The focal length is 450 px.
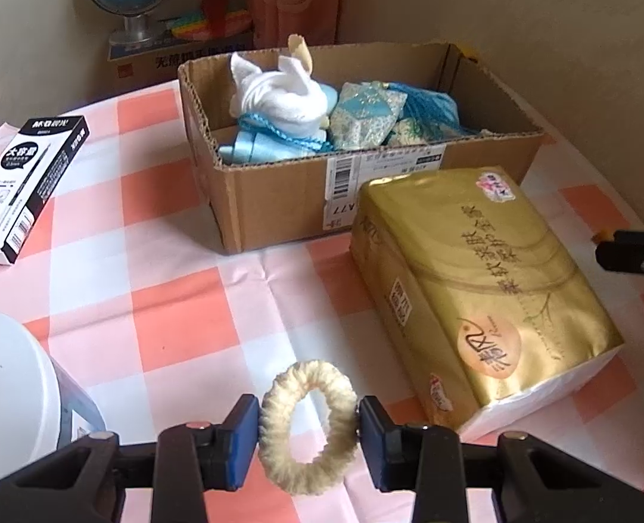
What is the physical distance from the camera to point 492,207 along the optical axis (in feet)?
0.74

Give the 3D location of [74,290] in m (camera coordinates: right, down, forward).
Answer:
(-0.156, 0.016, 0.249)

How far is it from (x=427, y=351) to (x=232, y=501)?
0.12 metres

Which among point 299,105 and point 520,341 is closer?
point 520,341

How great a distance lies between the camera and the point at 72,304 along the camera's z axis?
24.4cm

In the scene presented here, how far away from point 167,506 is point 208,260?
213 millimetres

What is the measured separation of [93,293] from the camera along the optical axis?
24.9 cm

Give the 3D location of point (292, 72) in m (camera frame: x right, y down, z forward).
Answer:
(-0.016, -0.109, 0.238)

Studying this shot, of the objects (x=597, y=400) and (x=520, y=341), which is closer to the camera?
(x=520, y=341)

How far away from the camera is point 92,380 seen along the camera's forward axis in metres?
0.21

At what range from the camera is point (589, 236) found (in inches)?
12.08

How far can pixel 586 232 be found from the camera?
0.31 meters

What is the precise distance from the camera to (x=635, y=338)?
0.824 feet

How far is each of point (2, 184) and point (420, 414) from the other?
341 millimetres

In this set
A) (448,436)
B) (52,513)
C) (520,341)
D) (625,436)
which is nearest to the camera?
(52,513)

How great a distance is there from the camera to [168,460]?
0.261ft

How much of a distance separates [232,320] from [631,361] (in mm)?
260

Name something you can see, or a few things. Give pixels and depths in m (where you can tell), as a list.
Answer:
- cream fuzzy hair tie (276, 411)
- cardboard box (279, 210): 0.249 m
- gold tissue pack (482, 288): 0.192 m
- checkered tablecloth (173, 310): 0.245 m
